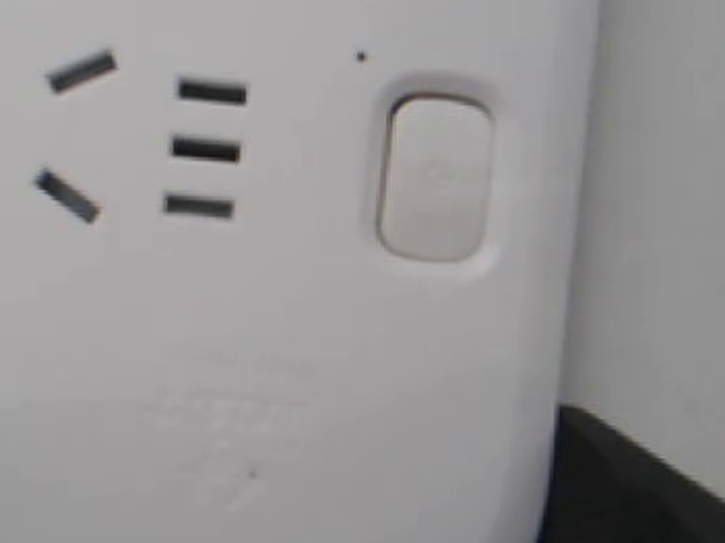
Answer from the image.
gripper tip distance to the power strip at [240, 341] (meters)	0.027
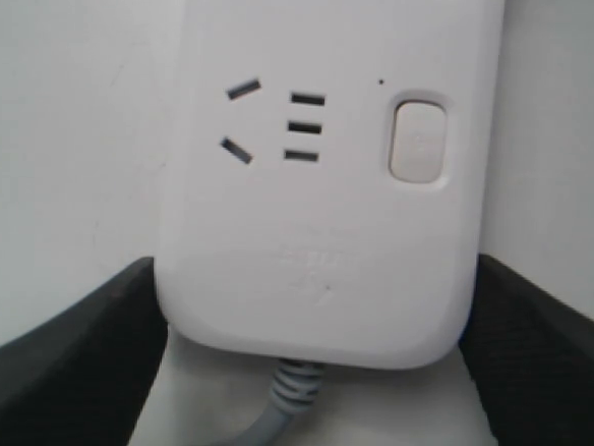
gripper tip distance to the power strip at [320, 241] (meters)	0.024
